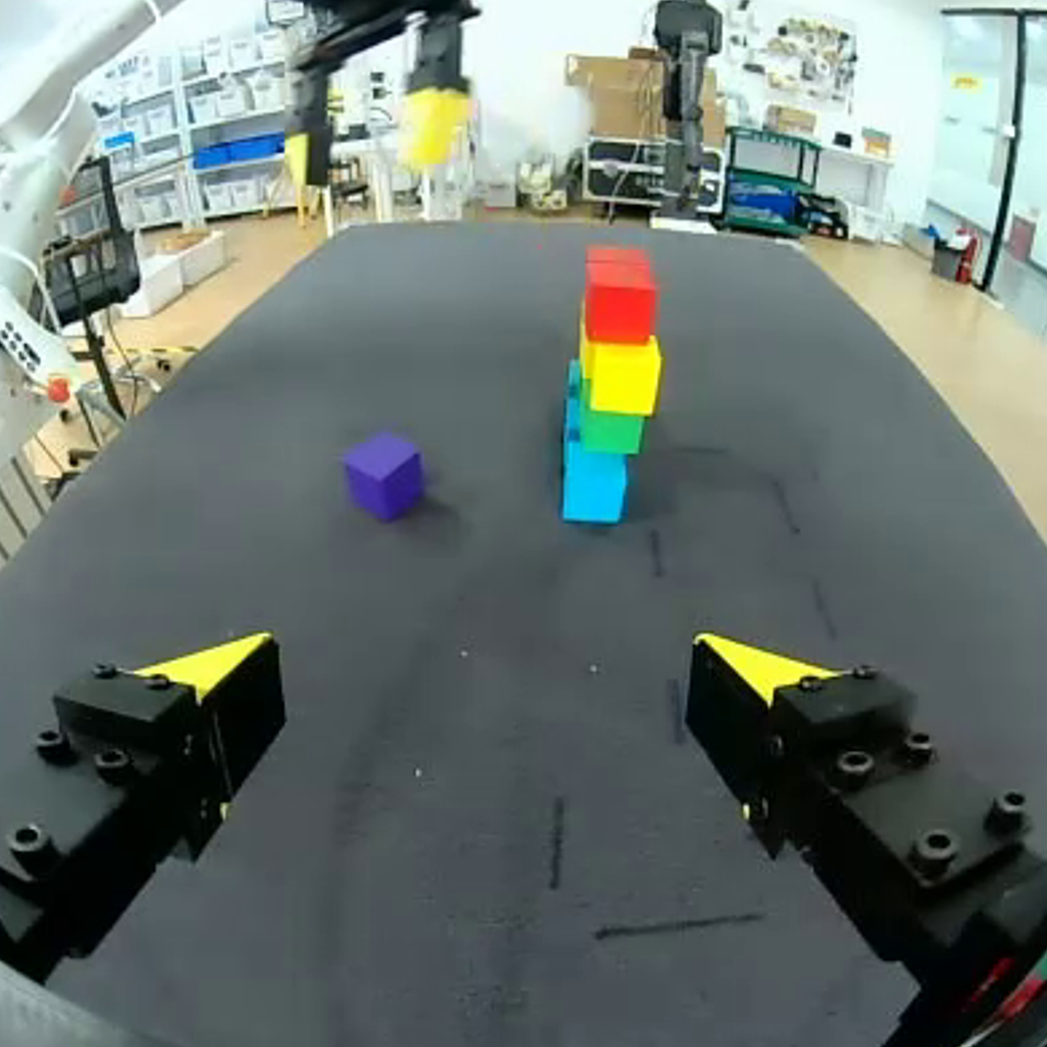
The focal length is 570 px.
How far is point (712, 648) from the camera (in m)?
0.093
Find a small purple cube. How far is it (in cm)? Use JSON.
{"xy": [385, 465], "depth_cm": 28.5}
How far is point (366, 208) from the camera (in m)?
3.454
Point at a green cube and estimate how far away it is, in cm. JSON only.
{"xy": [605, 430], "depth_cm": 27.2}
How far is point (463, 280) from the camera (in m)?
0.581
